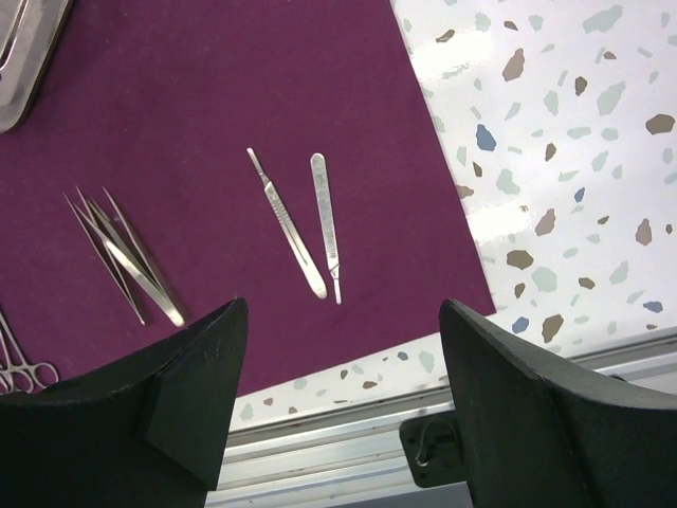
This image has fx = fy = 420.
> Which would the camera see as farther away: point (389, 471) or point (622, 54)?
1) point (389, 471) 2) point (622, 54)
1
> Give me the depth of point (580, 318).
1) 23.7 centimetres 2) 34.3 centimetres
2
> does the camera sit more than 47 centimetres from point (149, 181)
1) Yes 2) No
2
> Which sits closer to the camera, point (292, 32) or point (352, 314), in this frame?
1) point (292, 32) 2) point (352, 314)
1
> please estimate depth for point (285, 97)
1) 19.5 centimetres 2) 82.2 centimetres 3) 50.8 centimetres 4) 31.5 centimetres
4
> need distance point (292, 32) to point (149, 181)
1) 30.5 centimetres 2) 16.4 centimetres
2
